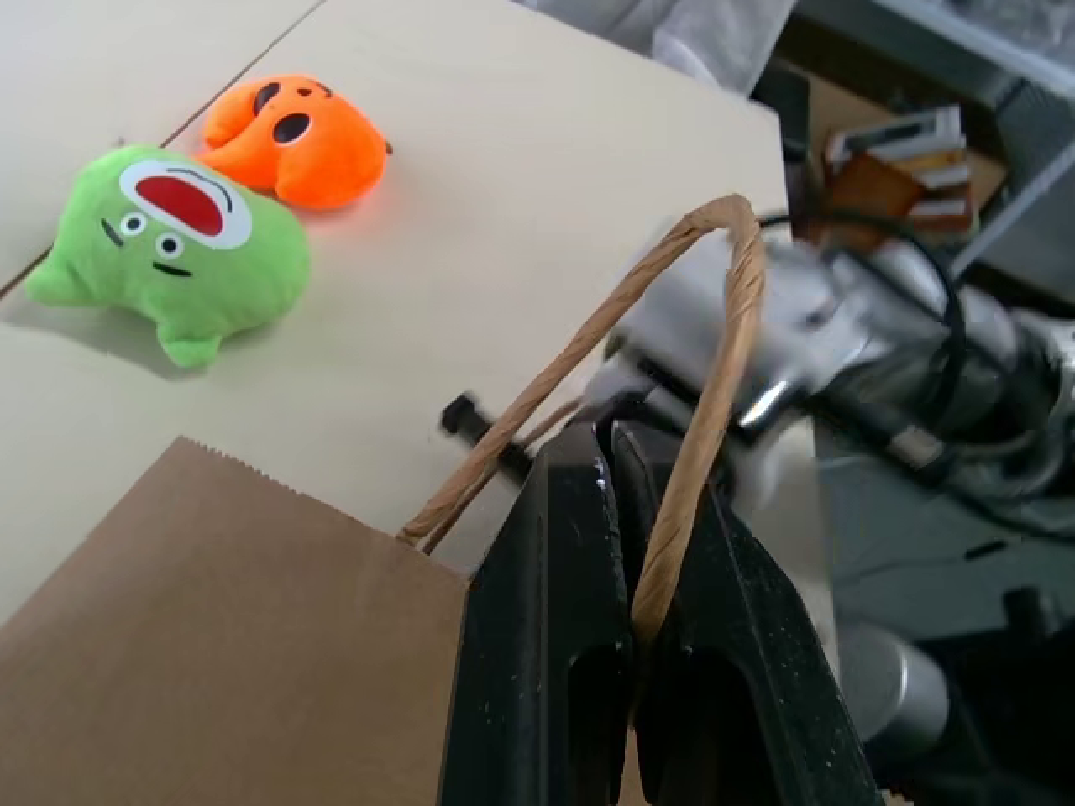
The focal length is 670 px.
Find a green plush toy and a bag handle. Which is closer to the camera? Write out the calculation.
Green plush toy: pixel (162, 239), depth ~ 24.8 cm
Bag handle: pixel (736, 210), depth ~ 8.3 cm
Comparison: 8.3 < 24.8
Answer: bag handle
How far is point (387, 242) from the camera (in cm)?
35.1
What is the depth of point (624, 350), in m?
0.196
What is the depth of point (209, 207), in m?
0.260
